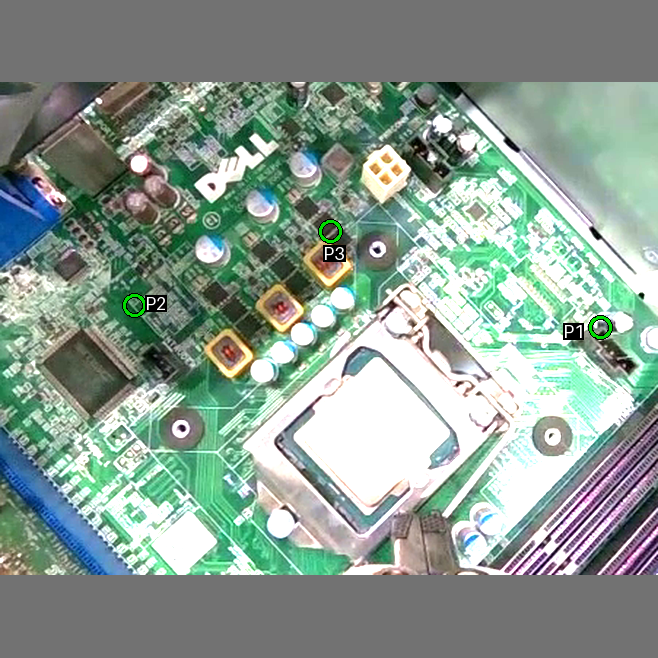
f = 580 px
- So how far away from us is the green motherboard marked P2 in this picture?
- 16.9 cm
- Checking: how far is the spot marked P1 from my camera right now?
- 16.0 cm
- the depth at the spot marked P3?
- 17.1 cm
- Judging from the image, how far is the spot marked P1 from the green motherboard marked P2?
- 13.3 cm
